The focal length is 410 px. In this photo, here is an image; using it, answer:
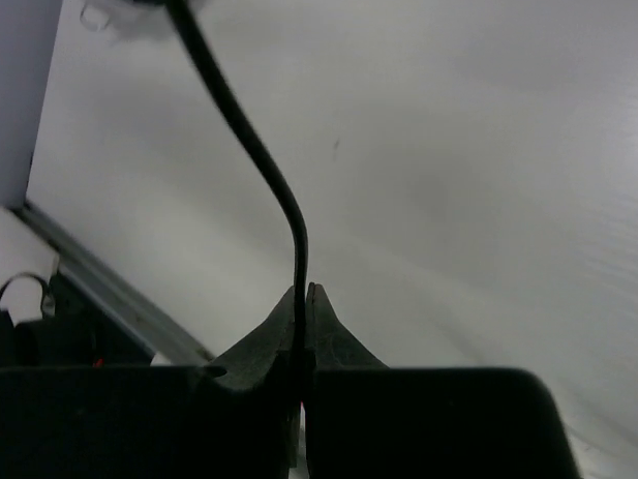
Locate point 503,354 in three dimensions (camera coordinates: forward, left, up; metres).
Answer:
(0.211, -0.096, -0.060)

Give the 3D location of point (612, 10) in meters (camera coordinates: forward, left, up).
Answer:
(0.186, -0.135, 0.105)

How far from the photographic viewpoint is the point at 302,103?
0.28 metres

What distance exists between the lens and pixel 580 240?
19.2 centimetres

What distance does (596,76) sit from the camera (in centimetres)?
18.9

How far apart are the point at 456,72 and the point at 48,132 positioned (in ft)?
1.60

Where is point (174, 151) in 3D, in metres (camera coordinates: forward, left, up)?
(0.360, 0.127, 0.077)

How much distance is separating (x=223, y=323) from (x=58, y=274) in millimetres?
270

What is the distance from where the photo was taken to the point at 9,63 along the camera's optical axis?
515 mm

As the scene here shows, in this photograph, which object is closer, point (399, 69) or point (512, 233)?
point (512, 233)

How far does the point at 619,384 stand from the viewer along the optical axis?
0.601 feet

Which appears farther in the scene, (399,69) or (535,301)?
(399,69)

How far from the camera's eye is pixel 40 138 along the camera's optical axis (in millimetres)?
505

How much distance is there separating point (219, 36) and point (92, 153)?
0.21 m

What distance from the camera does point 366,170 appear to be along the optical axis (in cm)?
25.5

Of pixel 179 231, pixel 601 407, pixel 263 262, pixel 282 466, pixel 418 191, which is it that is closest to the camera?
pixel 282 466

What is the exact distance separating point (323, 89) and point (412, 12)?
7.1cm

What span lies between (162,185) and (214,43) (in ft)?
0.42

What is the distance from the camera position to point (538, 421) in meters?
0.03

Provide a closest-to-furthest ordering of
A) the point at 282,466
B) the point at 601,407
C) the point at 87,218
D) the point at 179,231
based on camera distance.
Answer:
the point at 282,466 < the point at 601,407 < the point at 179,231 < the point at 87,218

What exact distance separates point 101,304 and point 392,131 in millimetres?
348

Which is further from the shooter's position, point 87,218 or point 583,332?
point 87,218

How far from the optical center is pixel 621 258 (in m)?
0.18
